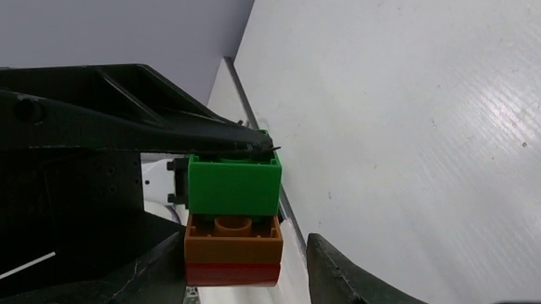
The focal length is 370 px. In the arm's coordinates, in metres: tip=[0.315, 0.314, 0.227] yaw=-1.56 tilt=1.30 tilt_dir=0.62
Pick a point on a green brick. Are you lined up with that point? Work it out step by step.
Green brick: at (225, 186)
Going straight down, the gripper lands at: (540, 225)
Gap right in the picture ≈ 0.018 m (measured parallel to the ground, though from here the point appears left of the landing spot)
Gap up in the picture ≈ 0.021 m
Picture right, in the arm's axes = (cos(yaw), sin(yaw)) = (cos(-1.56), sin(-1.56)) = (0.011, -1.000)
Picture up, in the arm's axes = (-sin(yaw), cos(yaw)) = (1.000, 0.011)
Move = gap right * picture right + gap up * picture up = 0.018 * (0.011, -1.000) + 0.021 * (1.000, 0.011) = (0.021, -0.018) m
Goal = tip + move = (0.315, 0.314) + (0.021, -0.018) = (0.336, 0.296) m
Length of the move = sqrt(0.021^2 + (-0.018)^2) = 0.028 m
Lined up (within 0.02 m)? 0.028 >= 0.02, so no
